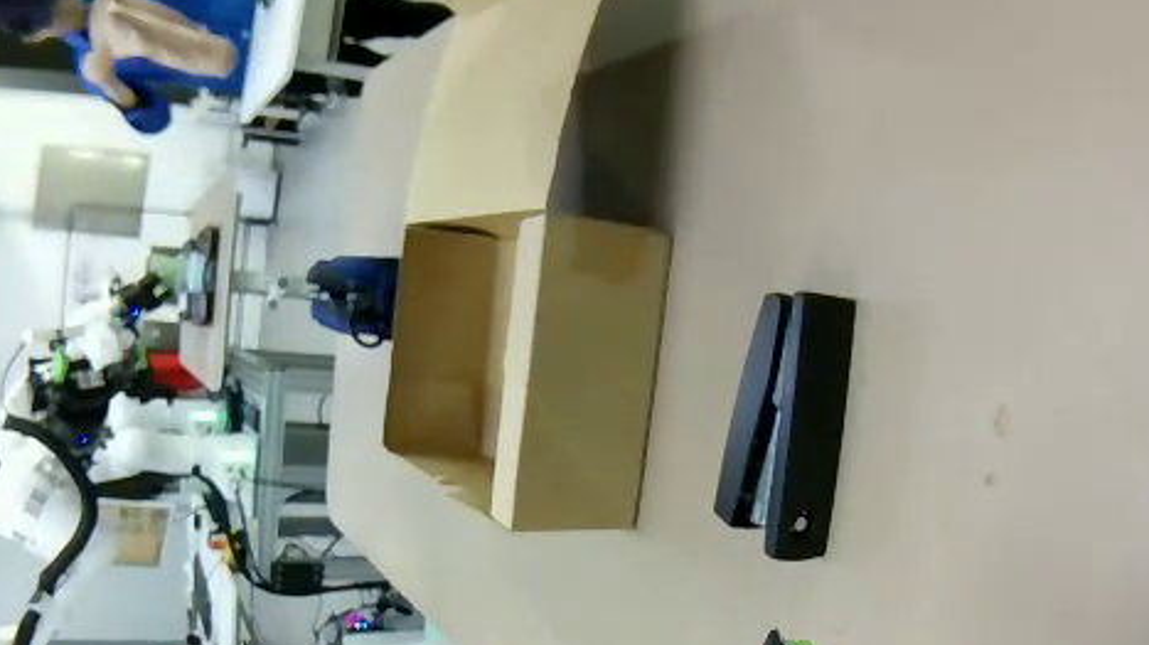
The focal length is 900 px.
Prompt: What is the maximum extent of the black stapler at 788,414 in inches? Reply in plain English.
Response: Around 4.6 inches long.

